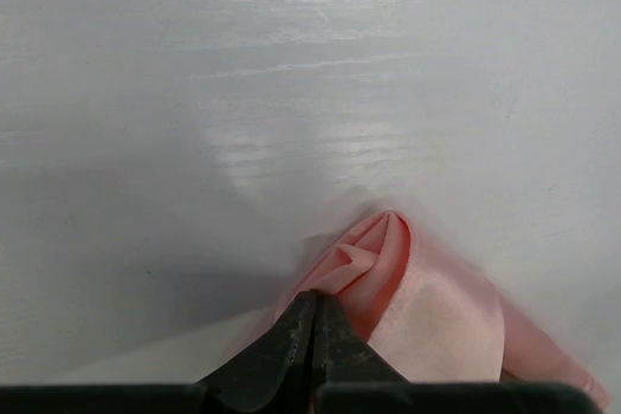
The gap between the jaw tips and the cloth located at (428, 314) is about 4 cm.
